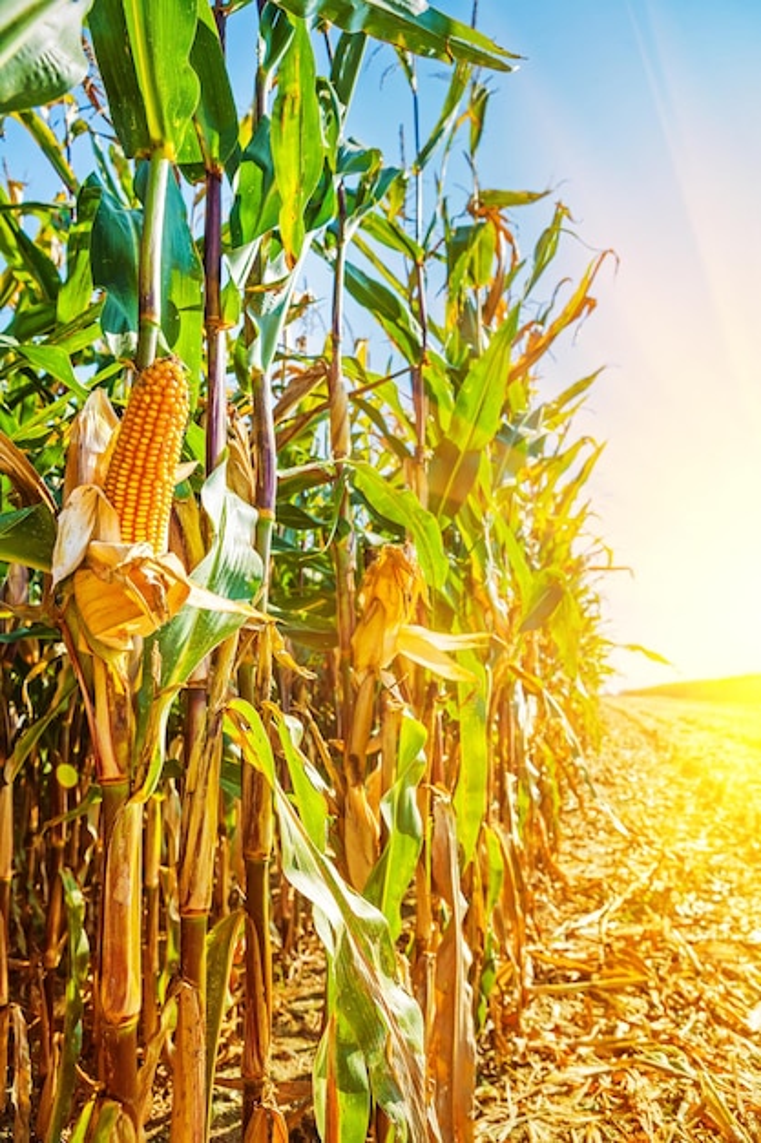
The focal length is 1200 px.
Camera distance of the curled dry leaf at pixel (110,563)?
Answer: 85.5 cm.
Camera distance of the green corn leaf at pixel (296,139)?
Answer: 108.8 cm.
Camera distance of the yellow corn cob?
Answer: 87.7 cm.
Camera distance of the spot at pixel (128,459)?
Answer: 87.5 cm.
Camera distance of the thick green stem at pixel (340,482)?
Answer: 131.1 cm.
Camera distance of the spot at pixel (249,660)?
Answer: 115.3 cm.
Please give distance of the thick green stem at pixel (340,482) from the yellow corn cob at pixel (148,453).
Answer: 45.2 cm.
